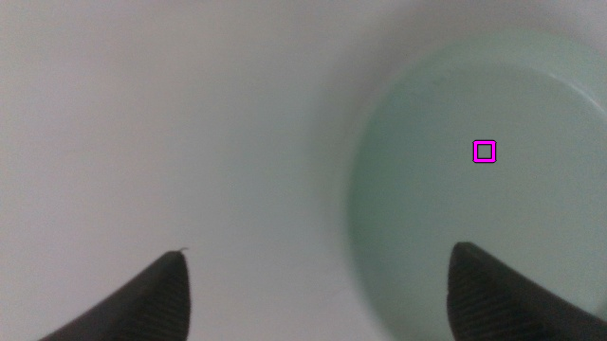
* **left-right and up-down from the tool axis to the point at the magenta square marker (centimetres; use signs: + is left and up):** [-9.2, 0.0]
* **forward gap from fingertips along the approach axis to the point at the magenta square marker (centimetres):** 11.6
